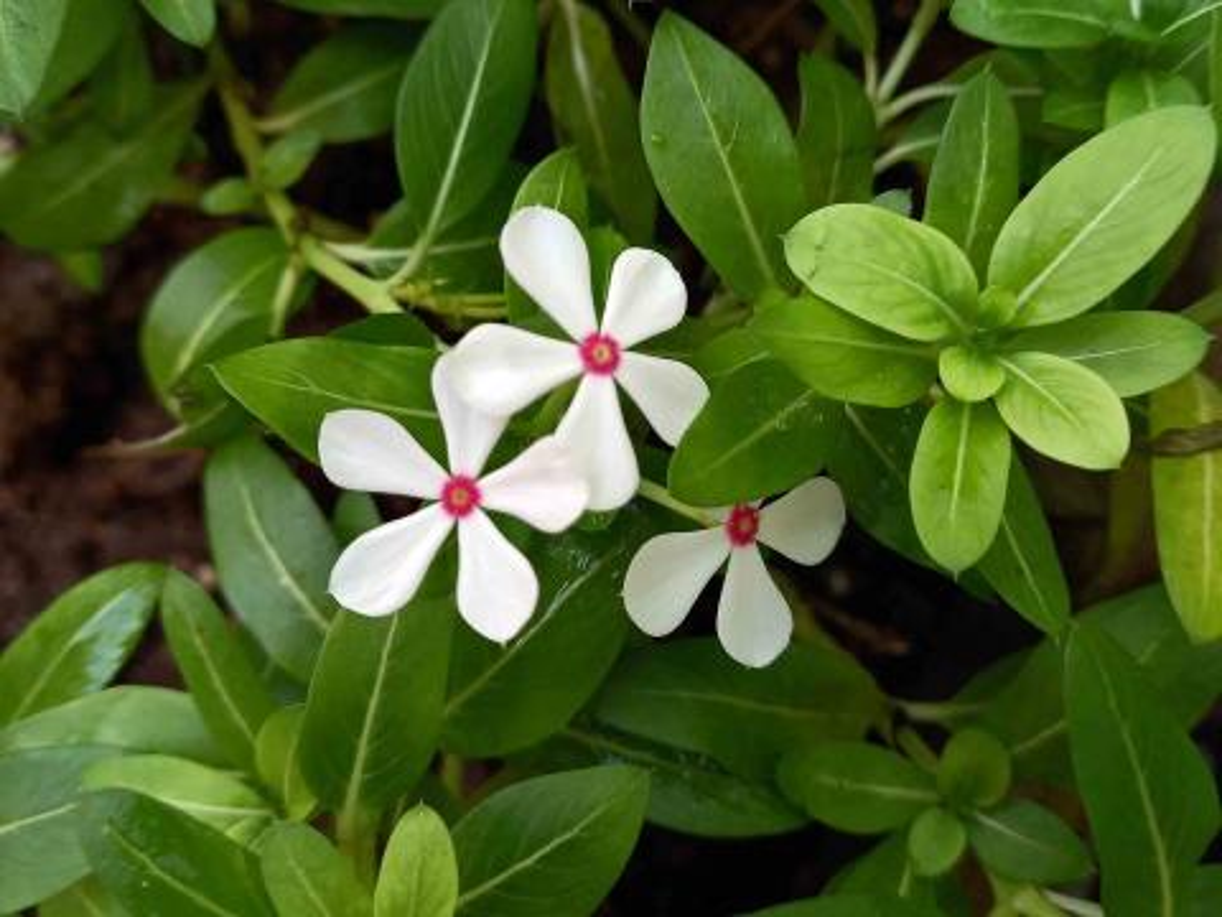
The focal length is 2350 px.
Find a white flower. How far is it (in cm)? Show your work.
Location: (589, 352)
Edges: (518, 212), (635, 490)
Apparent size = √((635 − 518)² + (490 − 212)²) = 302 px
Actual size ≈ 4.0 cm
Distance = focal length × actual size ÷ apparent size = 2350 × 4.0 ÷ 302 = 31.1 cm
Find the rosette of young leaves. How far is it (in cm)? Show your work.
Location: (1014, 309)
Edges: (882, 406), (1207, 115)
Apparent size = √((1207 − 882)² + (406 − 115)²) = 436 px
Actual size ≈ 5.9 cm
Distance = focal length × actual size ÷ apparent size = 2350 × 5.9 ÷ 436 = 31.8 cm
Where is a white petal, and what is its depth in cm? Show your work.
Location: (507, 368)
Edges: (446, 373), (579, 360)
Apparent size = √((579 − 446)² + (373 − 360)²) = 134 px
Actual size ≈ 1.7 cm
Distance = focal length × actual size ÷ apparent size = 2350 × 1.7 ÷ 134 = 29.8 cm
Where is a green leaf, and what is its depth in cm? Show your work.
Location: (719, 154)
Edges: (670, 14), (767, 286)
Apparent size = √((767 − 670)² + (286 − 14)²) = 289 px
Actual size ≈ 4.2 cm
Distance = focal length × actual size ÷ apparent size = 2350 × 4.2 ÷ 289 = 34.2 cm
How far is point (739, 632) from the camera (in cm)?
33.6
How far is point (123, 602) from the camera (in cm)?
39.7
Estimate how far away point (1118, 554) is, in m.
0.420
